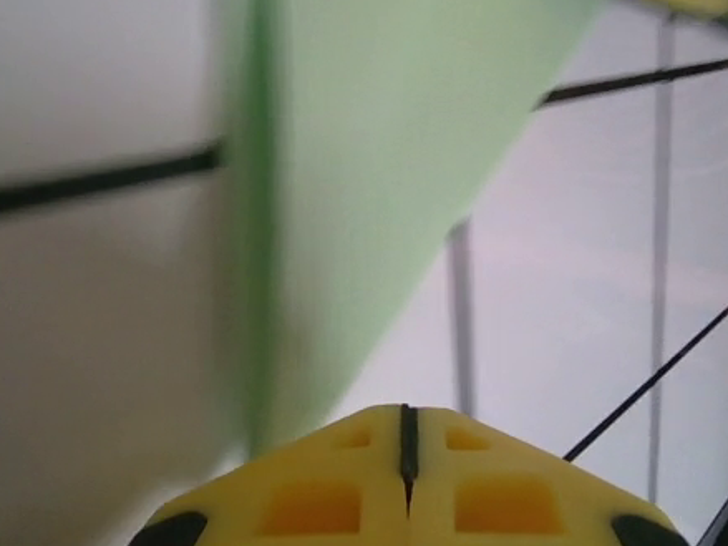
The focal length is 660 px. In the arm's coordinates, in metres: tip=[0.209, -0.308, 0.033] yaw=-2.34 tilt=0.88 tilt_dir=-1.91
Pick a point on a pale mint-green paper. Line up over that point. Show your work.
Pale mint-green paper: pixel (423, 32)
Spot straight below the gripper: (302, 391)
Gap right in the image: about 0.029 m
Gap up in the image: about 0.061 m
Image right, in the arm's axes = (cos(yaw), sin(yaw)) = (cos(-2.34), sin(-2.34)) = (-0.696, -0.718)
Image up, in the arm's axes = (-sin(yaw), cos(yaw)) = (0.718, -0.696)
Move = gap right * image right + gap up * image up = 0.029 * (-0.696, -0.718) + 0.061 * (0.718, -0.696) = (0.024, -0.063) m
New position = tip + move = (0.209, -0.308) + (0.024, -0.063) = (0.233, -0.371) m
Length of the move = sqrt(0.024^2 + (-0.063)^2) = 0.067 m
Lined up to begin with (within 0.02 m)? 0.067 >= 0.02, so no
